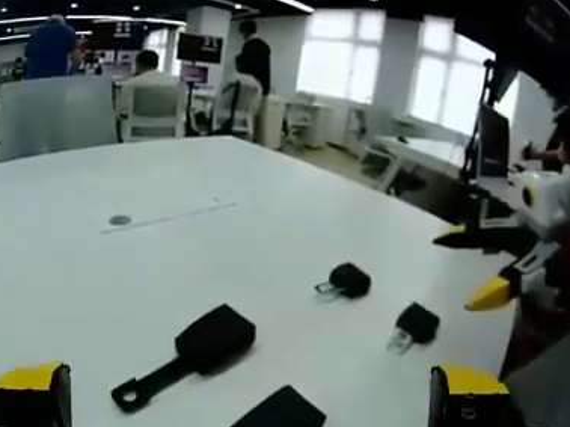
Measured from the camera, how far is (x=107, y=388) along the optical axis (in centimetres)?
22.6

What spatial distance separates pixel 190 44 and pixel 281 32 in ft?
8.349

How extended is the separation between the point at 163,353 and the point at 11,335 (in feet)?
0.588

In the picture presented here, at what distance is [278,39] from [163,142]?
204.44 inches

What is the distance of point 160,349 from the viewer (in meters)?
0.287

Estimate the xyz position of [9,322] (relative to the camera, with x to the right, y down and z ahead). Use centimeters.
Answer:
(-30.7, 12.6, 24.5)

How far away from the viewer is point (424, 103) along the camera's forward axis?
3.902 meters

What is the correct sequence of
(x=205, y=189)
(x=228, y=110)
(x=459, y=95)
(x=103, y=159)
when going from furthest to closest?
(x=459, y=95), (x=228, y=110), (x=103, y=159), (x=205, y=189)

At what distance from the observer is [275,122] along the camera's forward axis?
3.784 meters

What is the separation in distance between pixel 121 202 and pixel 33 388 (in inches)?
22.49

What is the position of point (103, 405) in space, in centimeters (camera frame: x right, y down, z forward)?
(-15.3, 16.9, 20.8)

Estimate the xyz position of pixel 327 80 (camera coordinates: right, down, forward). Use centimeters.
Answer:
(73.1, -212.1, 479.9)

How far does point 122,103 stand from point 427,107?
3698 mm

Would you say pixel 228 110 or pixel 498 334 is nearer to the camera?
pixel 498 334

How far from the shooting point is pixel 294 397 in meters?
0.233

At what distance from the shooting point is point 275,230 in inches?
22.69

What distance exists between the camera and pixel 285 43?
17.093ft

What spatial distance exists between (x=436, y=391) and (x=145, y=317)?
0.318 metres

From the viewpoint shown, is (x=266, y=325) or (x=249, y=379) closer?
(x=249, y=379)

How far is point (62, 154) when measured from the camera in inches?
31.41

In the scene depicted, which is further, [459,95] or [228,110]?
[459,95]

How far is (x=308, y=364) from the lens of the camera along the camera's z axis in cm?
30.8

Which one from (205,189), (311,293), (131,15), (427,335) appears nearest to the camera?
(427,335)
